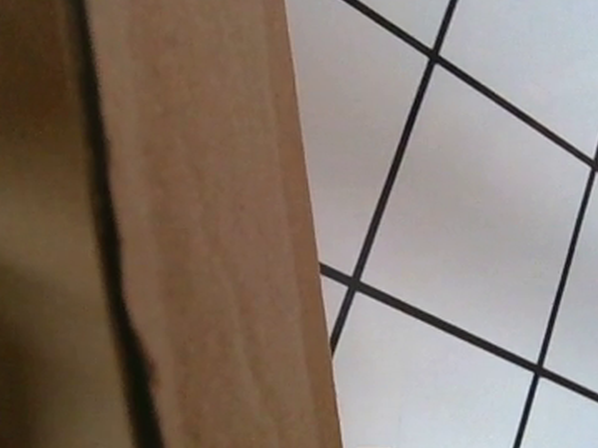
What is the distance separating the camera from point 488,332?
0.894ft

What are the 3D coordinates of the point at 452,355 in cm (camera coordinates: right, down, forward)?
(6.2, 5.3, 26.4)

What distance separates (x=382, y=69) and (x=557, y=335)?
141 millimetres

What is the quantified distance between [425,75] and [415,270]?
3.11 inches

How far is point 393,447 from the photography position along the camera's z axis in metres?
0.249

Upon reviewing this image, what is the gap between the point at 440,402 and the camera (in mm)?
260

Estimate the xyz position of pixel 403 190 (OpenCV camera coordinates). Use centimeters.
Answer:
(4.1, -1.3, 25.9)

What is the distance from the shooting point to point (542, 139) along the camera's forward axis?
293mm

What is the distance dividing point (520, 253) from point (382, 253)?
7.0 cm

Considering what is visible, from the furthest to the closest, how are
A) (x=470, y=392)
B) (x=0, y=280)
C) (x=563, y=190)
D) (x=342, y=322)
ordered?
(x=563, y=190) > (x=470, y=392) > (x=342, y=322) > (x=0, y=280)

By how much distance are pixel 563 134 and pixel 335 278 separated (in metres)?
0.135

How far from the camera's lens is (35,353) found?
0.630ft

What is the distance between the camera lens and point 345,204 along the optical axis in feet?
0.811

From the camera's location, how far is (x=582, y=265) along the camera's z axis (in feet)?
0.979

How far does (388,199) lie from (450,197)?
0.030 m

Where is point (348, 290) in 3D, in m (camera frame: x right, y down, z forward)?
(0.019, 0.025, 0.245)

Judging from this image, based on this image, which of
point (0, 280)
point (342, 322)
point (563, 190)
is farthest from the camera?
point (563, 190)

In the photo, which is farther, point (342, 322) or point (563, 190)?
point (563, 190)

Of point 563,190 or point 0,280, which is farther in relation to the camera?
point 563,190

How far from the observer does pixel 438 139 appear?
10.56 inches

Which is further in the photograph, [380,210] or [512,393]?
[512,393]

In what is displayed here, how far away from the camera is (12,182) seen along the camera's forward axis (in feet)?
0.622
